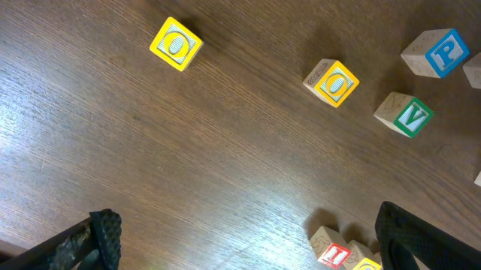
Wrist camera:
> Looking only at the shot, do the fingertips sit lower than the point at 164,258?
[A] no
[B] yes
[A] no
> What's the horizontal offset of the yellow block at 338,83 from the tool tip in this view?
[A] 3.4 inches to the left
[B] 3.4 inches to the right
[B] 3.4 inches to the right
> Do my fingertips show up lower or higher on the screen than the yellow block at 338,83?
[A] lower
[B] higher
[A] lower
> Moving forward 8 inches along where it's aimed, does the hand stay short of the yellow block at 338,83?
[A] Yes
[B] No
[B] No
